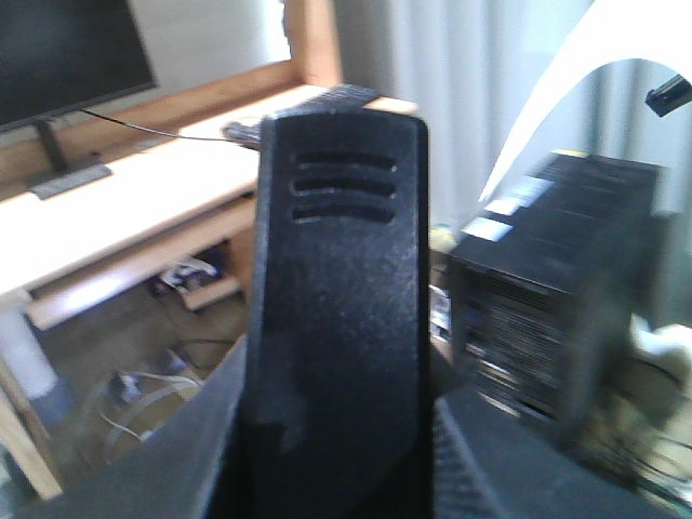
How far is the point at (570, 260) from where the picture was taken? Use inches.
Its depth is about 35.3 in.
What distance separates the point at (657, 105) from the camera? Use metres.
Depth: 0.469 m.
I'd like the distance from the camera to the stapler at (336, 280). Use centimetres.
Approximately 9.9 cm.
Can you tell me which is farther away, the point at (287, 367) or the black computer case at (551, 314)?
I think the black computer case at (551, 314).
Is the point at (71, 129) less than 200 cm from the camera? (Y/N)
Y
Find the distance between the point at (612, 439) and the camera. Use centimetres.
112.5 cm or so.
